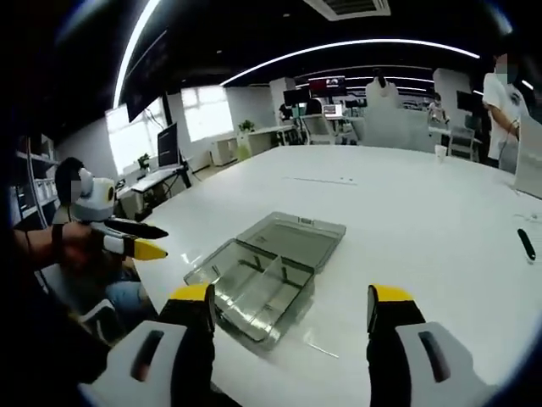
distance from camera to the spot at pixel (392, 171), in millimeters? Roughly 575 mm.
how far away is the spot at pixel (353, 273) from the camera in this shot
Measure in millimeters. Roughly 247 mm.
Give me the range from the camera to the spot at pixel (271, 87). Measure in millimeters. Roughly 5464 mm.
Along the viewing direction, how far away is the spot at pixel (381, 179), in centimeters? Roughly 52.9 cm.
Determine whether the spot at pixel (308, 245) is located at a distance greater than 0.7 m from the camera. No.
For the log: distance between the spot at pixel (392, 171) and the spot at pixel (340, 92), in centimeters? Roughly 262.8 cm.
